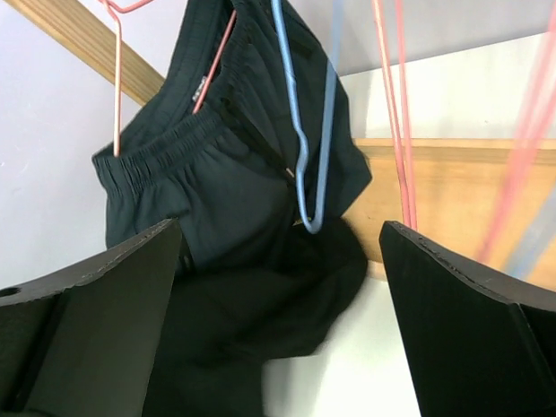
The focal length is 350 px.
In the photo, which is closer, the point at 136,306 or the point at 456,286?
the point at 456,286

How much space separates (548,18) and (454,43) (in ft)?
0.457

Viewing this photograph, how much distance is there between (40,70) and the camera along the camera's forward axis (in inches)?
31.45

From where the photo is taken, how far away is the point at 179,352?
39.8 centimetres

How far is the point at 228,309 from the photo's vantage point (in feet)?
1.411

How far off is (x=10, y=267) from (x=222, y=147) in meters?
0.615

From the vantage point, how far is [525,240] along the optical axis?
50.4cm

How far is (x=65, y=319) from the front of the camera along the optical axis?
0.075 metres

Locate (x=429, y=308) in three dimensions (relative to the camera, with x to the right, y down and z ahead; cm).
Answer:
(4.6, 3.0, 10.5)

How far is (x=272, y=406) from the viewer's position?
57.6 cm

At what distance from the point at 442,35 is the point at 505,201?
32.1 centimetres

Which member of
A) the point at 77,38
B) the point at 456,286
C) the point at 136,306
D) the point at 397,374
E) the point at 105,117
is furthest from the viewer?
the point at 105,117

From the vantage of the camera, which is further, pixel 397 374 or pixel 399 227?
pixel 397 374

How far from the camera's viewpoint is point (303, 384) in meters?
0.564

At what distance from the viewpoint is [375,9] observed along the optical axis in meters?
0.592

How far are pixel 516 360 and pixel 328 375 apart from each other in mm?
541

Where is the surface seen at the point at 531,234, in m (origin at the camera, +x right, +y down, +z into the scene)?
(0.373, 0.038, 0.504)

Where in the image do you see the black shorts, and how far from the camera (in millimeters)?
(248, 344), 442 millimeters
